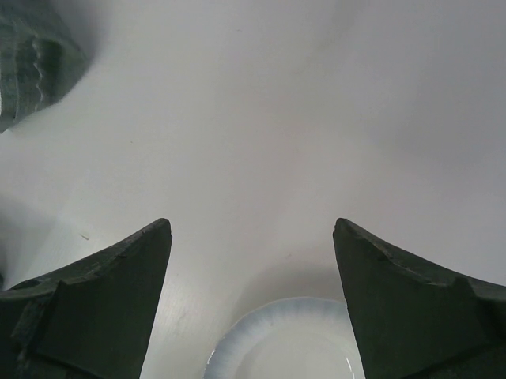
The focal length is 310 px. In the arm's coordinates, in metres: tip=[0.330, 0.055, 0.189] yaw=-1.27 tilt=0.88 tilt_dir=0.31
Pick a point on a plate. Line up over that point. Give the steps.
Plate: pixel (299, 337)
Spot straight below the gripper: (254, 202)
Gap right in the image ≈ 0.047 m
Gap up in the image ≈ -0.140 m
Image right, in the arm's axes = (cos(yaw), sin(yaw)) = (cos(-1.27), sin(-1.27)) = (0.296, -0.955)
Image up, in the arm's axes = (-sin(yaw), cos(yaw)) = (0.955, 0.296)
Move = gap right × image right + gap up × image up = 0.047 × (0.296, -0.955) + (-0.140) × (0.955, 0.296) = (-0.120, -0.086) m
New position = tip + move = (0.330, 0.055) + (-0.120, -0.086) = (0.210, -0.031) m
Length of the move = √((-0.120)² + (-0.086)²) = 0.148 m
Lined up to begin with (within 0.02 m)? 0.148 ≥ 0.02, so no
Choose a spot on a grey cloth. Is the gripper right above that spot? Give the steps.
Grey cloth: pixel (43, 63)
Spot straight below the gripper: (254, 202)
Gap right in the image ≈ -0.219 m
Gap up in the image ≈ 0.145 m
Image right, in the arm's axes = (cos(yaw), sin(yaw)) = (cos(-1.27), sin(-1.27)) = (0.296, -0.955)
Image up, in the arm's axes = (-sin(yaw), cos(yaw)) = (0.955, 0.296)
Move = gap right × image right + gap up × image up = -0.219 × (0.296, -0.955) + 0.145 × (0.955, 0.296) = (0.074, 0.252) m
New position = tip + move = (0.330, 0.055) + (0.074, 0.252) = (0.404, 0.307) m
Length of the move = √(0.074² + 0.252²) = 0.263 m
Lined up (within 0.02 m)? 0.263 ≥ 0.02, so no
